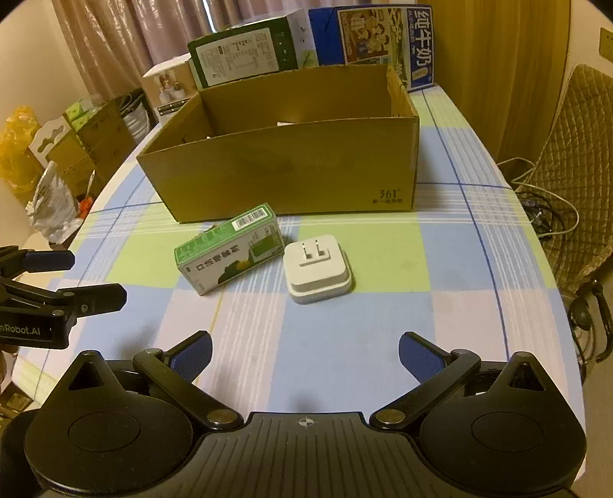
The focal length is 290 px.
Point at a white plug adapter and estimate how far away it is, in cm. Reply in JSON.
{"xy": [316, 265], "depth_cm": 27.8}
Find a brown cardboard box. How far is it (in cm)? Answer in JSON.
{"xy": [348, 154], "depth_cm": 28.0}
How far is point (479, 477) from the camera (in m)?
0.034
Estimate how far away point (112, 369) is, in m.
0.072
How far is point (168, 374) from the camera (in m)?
0.073
